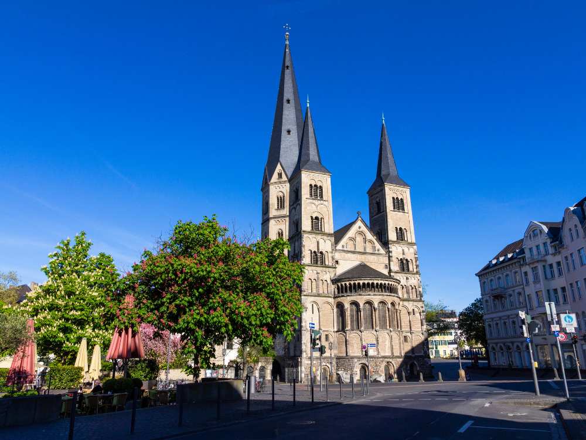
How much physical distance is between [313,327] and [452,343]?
25.5 m

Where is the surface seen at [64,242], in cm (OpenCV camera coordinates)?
(-1988, 191, 3631)

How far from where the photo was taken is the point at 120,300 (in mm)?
22344

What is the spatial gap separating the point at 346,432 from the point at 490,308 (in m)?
57.5

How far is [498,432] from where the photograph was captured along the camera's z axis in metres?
12.4

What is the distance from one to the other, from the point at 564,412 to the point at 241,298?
1411 centimetres

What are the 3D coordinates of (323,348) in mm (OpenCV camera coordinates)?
(1797, 7624, 24828)

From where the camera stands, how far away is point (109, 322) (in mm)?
22250

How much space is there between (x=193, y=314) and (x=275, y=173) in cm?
4487

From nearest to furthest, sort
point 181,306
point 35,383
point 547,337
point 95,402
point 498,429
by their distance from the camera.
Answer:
point 498,429
point 95,402
point 181,306
point 35,383
point 547,337

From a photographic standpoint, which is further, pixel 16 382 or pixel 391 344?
pixel 391 344

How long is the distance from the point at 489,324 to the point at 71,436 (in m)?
64.0

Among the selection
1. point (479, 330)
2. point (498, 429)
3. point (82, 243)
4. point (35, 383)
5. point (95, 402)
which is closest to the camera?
point (498, 429)

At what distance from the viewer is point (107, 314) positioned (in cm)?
2222

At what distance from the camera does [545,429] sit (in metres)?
12.8

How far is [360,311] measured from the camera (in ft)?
168

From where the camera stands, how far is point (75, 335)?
33.5m

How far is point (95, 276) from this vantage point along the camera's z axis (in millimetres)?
35500

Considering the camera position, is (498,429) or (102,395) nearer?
(498,429)

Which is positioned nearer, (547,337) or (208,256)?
(208,256)

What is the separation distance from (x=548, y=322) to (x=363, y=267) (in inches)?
873

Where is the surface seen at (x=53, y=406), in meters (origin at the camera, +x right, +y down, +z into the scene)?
(-8.93, 6.96, 15.55)

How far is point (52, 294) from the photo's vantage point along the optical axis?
113 feet
